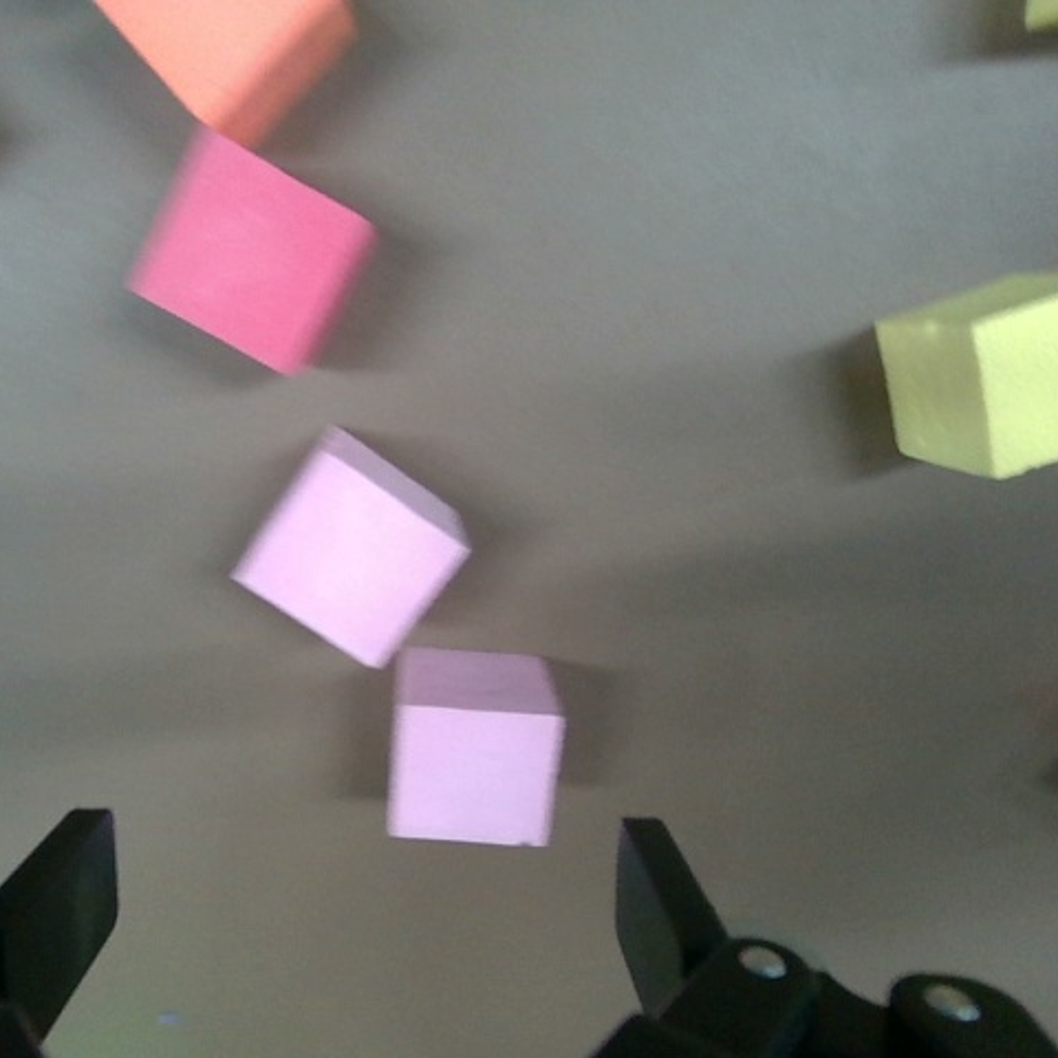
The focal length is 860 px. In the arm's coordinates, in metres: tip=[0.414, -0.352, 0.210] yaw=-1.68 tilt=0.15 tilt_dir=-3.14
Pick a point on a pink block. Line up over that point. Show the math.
Pink block: at (358, 549)
Going straight down, the gripper lands at: (385, 605)
Offset right in the picture: about -0.009 m
Offset up in the picture: about 0.022 m
Picture right, in the arm's axes = (cos(yaw), sin(yaw)) = (cos(-1.68), sin(-1.68)) = (-0.109, -0.994)
Picture up, in the arm's axes = (-sin(yaw), cos(yaw)) = (0.994, -0.109)
Move = offset right * picture right + offset up * picture up = -0.009 * (-0.109, -0.994) + 0.022 * (0.994, -0.109) = (0.023, 0.007) m
New position = tip + move = (0.414, -0.352) + (0.023, 0.007) = (0.437, -0.345) m
Distance to move = sqrt(0.023^2 + 0.007^2) = 0.024 m
Already lined up (within 0.02 m)? 0.024 >= 0.02, so no
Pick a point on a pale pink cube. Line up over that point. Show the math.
Pale pink cube: at (481, 726)
Going straight down, the gripper lands at: (385, 605)
Offset right in the picture: about 0.036 m
Offset up in the picture: about -0.049 m
Picture right, in the arm's axes = (cos(yaw), sin(yaw)) = (cos(-1.68), sin(-1.68)) = (-0.109, -0.994)
Picture up, in the arm's axes = (-sin(yaw), cos(yaw)) = (0.994, -0.109)
Move = offset right * picture right + offset up * picture up = 0.036 * (-0.109, -0.994) + (-0.049) * (0.994, -0.109) = (-0.053, -0.030) m
New position = tip + move = (0.414, -0.352) + (-0.053, -0.030) = (0.361, -0.382) m
Distance to move = sqrt((-0.053)^2 + (-0.030)^2) = 0.061 m
Already lined up (within 0.02 m)? 0.061 >= 0.02, so no
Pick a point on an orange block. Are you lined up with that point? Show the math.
Orange block: at (241, 60)
Going straight down, the gripper lands at: (385, 605)
Offset right in the picture: about -0.040 m
Offset up in the picture: about 0.185 m
Picture right, in the arm's axes = (cos(yaw), sin(yaw)) = (cos(-1.68), sin(-1.68)) = (-0.109, -0.994)
Picture up, in the arm's axes = (-sin(yaw), cos(yaw)) = (0.994, -0.109)
Move = offset right * picture right + offset up * picture up = -0.040 * (-0.109, -0.994) + 0.185 * (0.994, -0.109) = (0.188, 0.020) m
New position = tip + move = (0.414, -0.352) + (0.188, 0.020) = (0.602, -0.332) m
Distance to move = sqrt(0.188^2 + 0.020^2) = 0.189 m
Lined up (within 0.02 m)? 0.189 >= 0.02, so no
